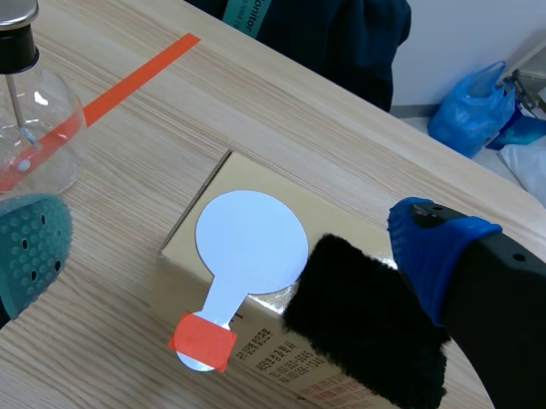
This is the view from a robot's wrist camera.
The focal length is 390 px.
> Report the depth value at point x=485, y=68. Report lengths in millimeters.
About 1818mm from the camera.
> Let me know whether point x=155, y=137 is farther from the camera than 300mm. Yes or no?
yes
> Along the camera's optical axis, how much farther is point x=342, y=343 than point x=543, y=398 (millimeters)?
146mm, approximately.
